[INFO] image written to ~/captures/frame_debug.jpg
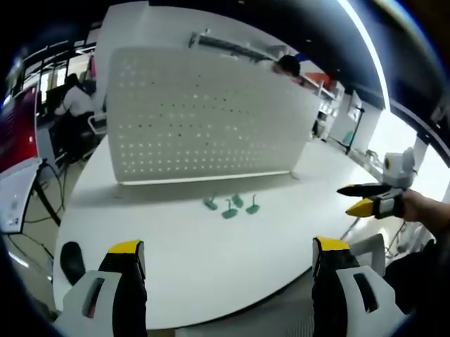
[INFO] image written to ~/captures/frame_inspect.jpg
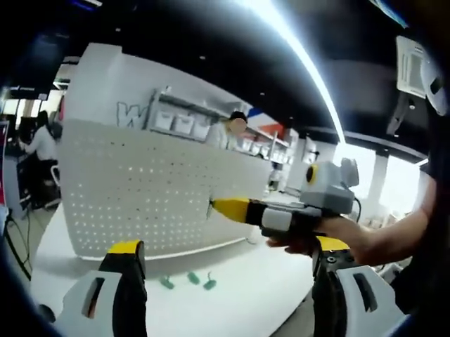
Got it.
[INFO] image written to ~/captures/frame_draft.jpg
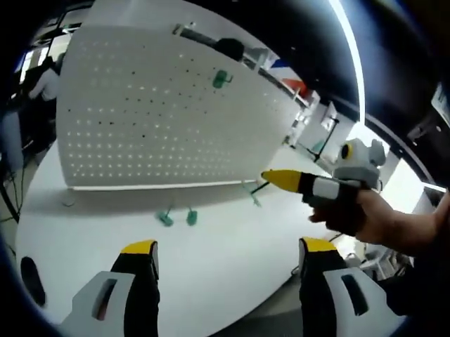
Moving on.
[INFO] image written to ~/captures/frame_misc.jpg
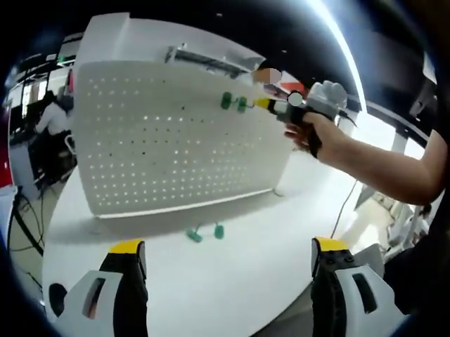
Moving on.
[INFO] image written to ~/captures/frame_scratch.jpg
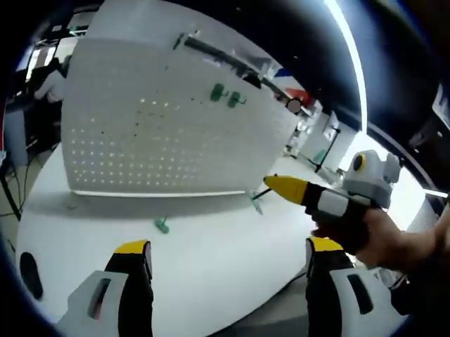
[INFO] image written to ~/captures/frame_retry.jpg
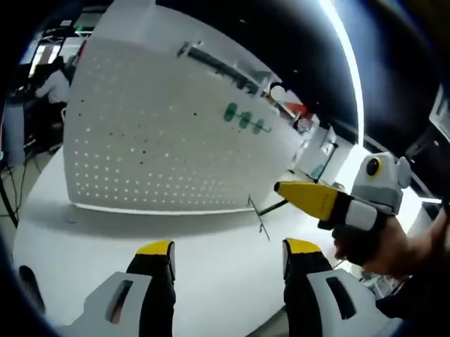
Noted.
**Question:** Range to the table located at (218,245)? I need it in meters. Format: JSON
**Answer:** {"estimate_m": 0.382}

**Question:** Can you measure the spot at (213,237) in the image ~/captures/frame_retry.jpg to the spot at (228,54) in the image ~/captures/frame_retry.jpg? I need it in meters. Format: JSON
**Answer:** {"estimate_m": 3.109}

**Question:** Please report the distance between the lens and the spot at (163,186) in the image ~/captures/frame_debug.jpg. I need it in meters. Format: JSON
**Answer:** {"estimate_m": 0.412}

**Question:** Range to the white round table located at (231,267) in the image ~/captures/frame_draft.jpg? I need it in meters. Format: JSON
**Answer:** {"estimate_m": 0.283}

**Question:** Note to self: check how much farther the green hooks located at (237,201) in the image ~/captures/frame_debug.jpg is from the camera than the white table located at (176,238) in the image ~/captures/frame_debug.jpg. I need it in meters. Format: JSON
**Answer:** {"estimate_m": 0.142}

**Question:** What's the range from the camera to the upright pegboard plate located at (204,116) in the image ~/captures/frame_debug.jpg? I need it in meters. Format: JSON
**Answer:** {"estimate_m": 0.359}

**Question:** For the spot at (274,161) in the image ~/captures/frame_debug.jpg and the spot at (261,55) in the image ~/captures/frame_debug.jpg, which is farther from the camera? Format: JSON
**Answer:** {"estimate": "spot at (261,55) in the image ~/captures/frame_debug.jpg"}

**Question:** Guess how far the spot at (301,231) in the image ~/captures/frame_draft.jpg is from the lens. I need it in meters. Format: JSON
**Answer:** {"estimate_m": 0.483}

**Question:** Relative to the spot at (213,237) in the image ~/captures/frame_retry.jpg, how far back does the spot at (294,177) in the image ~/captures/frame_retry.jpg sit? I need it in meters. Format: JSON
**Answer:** {"estimate_m": 1.436}

